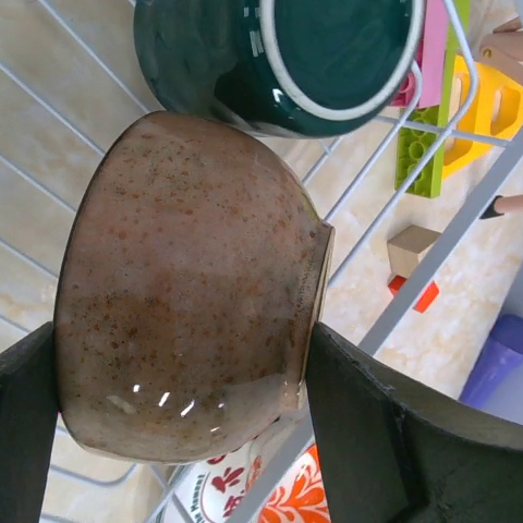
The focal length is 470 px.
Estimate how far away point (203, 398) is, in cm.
12.3
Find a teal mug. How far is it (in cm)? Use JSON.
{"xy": [283, 49], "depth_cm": 14.6}
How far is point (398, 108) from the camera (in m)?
0.329
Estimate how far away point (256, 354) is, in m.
0.127
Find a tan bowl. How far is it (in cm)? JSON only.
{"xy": [190, 283], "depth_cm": 12.2}
